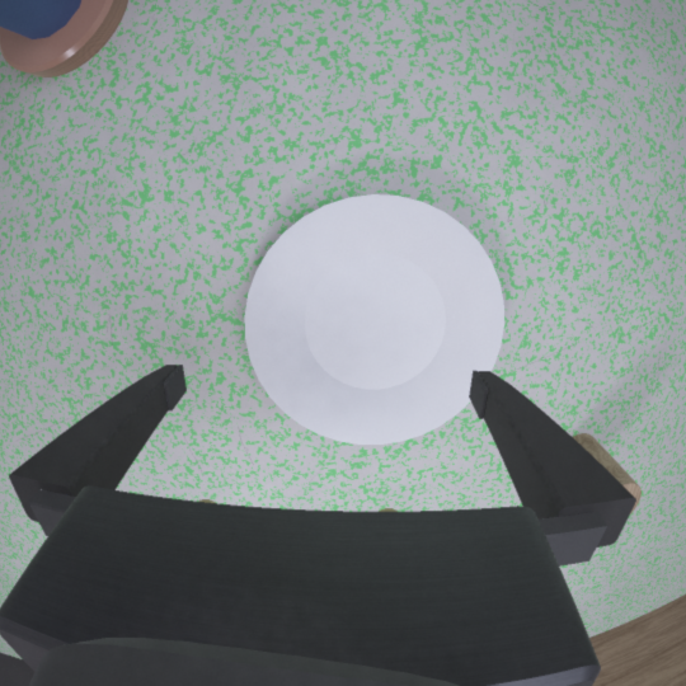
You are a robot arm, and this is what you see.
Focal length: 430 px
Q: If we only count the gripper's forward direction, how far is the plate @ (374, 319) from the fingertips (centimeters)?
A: 8.7 centimeters.
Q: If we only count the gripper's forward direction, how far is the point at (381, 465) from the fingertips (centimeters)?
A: 8.8 centimeters.
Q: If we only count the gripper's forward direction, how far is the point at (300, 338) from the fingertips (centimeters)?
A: 8.2 centimeters.
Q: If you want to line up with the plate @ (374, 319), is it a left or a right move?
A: Right.
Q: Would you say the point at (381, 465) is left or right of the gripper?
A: Right.
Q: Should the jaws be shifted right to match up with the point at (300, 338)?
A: No.
